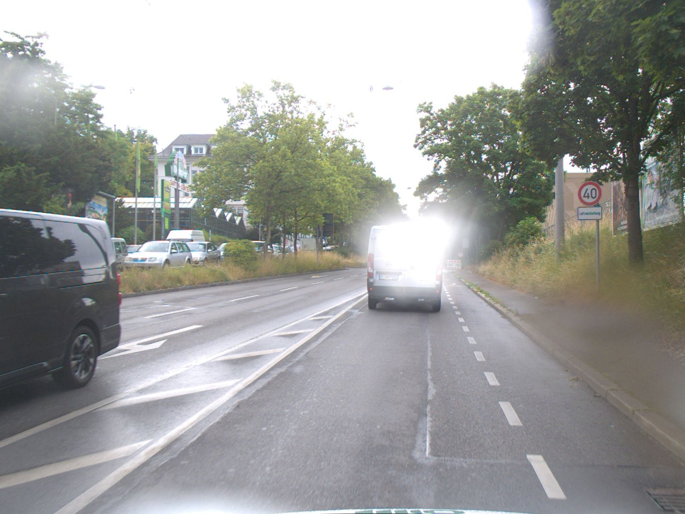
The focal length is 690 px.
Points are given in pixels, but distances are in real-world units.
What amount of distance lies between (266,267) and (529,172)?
25987 mm

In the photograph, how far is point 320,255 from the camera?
58.9 meters

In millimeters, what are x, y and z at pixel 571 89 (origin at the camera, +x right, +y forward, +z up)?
(5545, 16472, 3856)

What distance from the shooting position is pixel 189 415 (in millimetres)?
6293

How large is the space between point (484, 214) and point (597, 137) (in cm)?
3895

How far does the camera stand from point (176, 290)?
994 inches

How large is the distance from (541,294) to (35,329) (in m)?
18.9

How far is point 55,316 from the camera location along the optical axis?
7233 millimetres

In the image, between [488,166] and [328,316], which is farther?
[488,166]

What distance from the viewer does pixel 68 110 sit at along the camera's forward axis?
4695 centimetres

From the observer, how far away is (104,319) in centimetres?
842

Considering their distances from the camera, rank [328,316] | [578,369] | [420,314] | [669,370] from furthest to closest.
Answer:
1. [420,314]
2. [328,316]
3. [578,369]
4. [669,370]

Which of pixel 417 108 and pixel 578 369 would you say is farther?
pixel 417 108

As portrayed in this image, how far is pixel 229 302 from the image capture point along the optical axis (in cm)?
2014

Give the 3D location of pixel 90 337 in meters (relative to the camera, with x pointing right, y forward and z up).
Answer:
(-2.84, 7.96, -0.87)

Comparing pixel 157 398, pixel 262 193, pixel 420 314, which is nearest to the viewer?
pixel 157 398

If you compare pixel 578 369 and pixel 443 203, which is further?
pixel 443 203

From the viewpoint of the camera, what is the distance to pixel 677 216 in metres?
18.1

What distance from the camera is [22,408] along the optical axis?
656 centimetres

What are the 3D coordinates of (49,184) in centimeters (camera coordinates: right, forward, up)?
(-1610, 3872, 379)

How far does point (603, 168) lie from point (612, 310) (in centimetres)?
694

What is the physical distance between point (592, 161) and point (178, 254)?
18281 mm

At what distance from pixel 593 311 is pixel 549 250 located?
542 inches
